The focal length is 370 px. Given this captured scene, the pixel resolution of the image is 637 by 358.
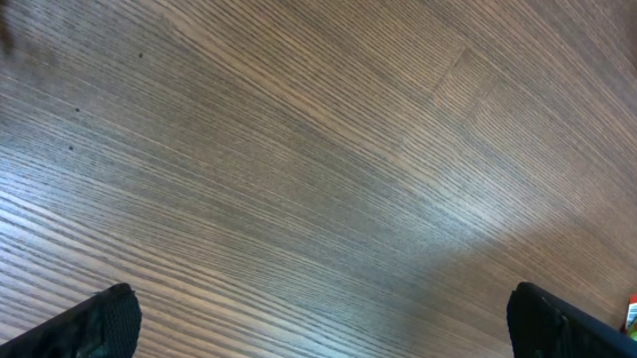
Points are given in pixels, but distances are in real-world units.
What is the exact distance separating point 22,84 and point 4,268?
0.358 ft

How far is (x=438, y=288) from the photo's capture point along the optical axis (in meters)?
0.312

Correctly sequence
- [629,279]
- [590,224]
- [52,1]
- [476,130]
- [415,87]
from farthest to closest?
1. [629,279]
2. [590,224]
3. [476,130]
4. [415,87]
5. [52,1]

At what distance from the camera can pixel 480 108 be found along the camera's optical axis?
264 mm

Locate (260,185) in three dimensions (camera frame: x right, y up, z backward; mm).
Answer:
(-38, -4, -241)

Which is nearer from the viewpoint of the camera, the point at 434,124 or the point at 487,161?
the point at 434,124

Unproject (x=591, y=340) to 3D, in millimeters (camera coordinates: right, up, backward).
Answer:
(50, -29, -66)

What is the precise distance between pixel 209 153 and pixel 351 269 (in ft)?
0.446

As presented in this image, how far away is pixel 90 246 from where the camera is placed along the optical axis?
0.744 ft

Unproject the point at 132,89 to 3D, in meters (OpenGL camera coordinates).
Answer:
(-0.102, 0.049, -0.203)

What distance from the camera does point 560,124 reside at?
28.8 centimetres

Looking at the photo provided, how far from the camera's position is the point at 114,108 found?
0.670 ft

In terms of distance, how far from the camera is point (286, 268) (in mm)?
267

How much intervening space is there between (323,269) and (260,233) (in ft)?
0.186

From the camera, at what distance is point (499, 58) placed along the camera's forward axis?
0.835 ft

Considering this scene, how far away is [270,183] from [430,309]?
0.184 metres

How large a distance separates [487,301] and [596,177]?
0.144m

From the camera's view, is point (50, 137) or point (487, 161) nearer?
point (50, 137)

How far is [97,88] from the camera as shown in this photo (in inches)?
7.83

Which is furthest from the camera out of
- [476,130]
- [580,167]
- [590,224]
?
[590,224]

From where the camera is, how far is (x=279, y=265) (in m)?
0.265

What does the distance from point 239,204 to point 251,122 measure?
0.054 meters

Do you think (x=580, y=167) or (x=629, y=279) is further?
(x=629, y=279)
